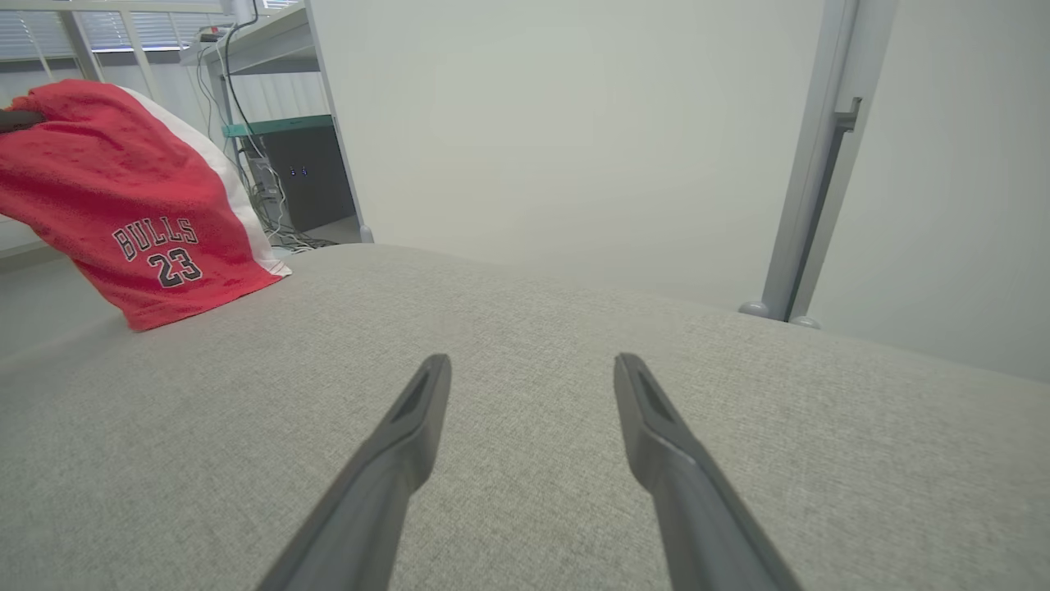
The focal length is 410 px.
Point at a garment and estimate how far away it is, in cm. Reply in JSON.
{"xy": [122, 180], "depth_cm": 31.8}
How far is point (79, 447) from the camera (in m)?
0.213
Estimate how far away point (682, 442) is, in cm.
7.7
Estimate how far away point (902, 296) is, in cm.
46.5
